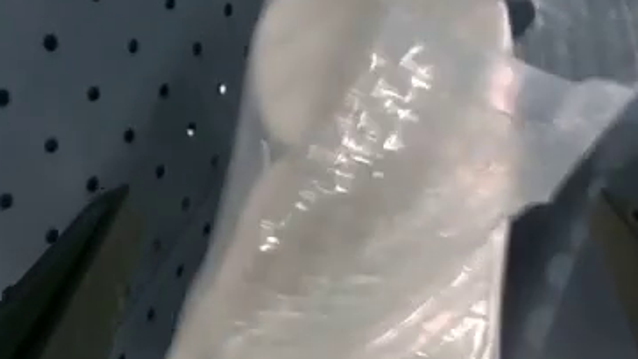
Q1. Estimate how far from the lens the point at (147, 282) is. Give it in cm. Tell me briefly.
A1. In camera coordinates, the point at (147, 282) has a depth of 27cm.

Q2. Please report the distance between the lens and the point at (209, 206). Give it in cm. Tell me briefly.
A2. The point at (209, 206) has a depth from the camera of 29cm.

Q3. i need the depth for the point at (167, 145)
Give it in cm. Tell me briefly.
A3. The z-distance from the camera to the point at (167, 145) is 26cm.

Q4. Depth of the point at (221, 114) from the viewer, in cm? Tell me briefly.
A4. From where the picture was taken, the point at (221, 114) is about 29cm away.

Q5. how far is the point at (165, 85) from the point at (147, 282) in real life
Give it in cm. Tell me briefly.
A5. The Euclidean distance from the point at (147, 282) to the point at (165, 85) measures 9cm.

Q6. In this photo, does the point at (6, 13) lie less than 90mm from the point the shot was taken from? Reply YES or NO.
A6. NO.

